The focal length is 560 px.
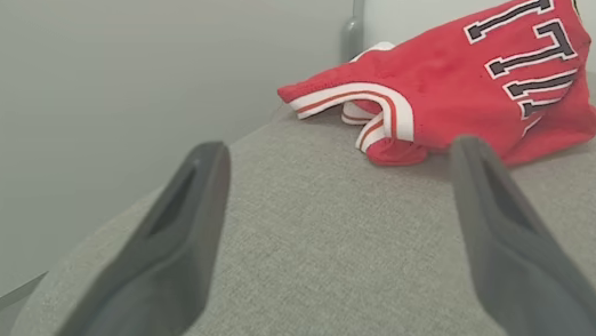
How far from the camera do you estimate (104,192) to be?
674 mm

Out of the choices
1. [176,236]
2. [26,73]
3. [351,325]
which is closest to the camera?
[176,236]

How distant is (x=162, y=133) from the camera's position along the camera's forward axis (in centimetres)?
70.6

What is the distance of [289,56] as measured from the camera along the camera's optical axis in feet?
2.737

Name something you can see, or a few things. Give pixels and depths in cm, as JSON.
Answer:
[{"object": "garment", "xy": [454, 84], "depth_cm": 35.0}]

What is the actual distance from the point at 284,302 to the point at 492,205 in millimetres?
217

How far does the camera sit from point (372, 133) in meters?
0.367

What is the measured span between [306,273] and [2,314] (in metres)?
0.471

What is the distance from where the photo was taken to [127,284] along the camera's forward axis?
0.078 metres

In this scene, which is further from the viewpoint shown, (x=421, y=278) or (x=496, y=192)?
(x=421, y=278)

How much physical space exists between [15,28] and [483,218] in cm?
53.3

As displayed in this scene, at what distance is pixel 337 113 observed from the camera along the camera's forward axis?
0.428 meters

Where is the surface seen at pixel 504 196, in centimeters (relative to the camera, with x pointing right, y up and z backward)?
(3.3, -0.5, -8.6)

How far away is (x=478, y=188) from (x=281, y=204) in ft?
0.862

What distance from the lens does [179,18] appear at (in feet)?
2.141

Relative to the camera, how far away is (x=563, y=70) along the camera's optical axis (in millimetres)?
343

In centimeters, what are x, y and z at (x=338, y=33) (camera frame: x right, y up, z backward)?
(6.6, 22.3, -90.5)

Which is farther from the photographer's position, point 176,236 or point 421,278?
point 421,278
